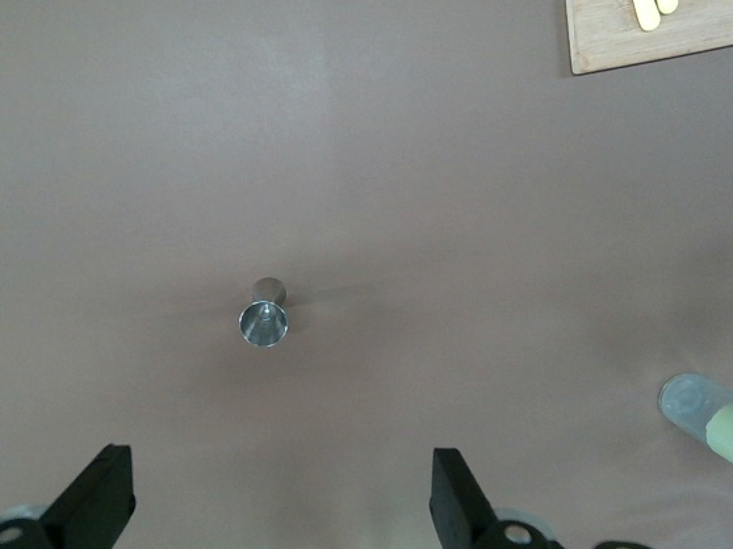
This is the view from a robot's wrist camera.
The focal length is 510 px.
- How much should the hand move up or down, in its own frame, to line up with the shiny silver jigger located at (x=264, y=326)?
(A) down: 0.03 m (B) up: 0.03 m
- A
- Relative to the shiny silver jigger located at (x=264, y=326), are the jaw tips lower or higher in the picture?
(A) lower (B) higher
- A
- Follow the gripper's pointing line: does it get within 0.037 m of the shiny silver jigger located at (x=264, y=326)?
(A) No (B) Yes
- A
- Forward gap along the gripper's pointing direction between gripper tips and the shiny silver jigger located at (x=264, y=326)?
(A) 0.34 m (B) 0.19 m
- A
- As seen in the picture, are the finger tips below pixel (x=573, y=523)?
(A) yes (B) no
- B
